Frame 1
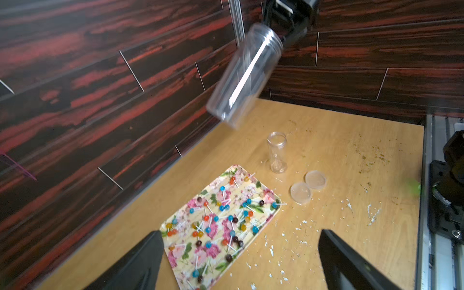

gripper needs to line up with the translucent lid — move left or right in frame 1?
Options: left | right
right
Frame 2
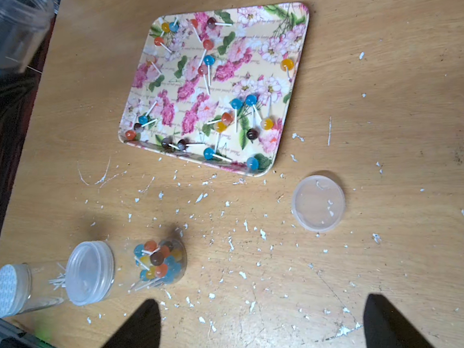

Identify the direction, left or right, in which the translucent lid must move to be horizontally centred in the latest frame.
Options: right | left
right
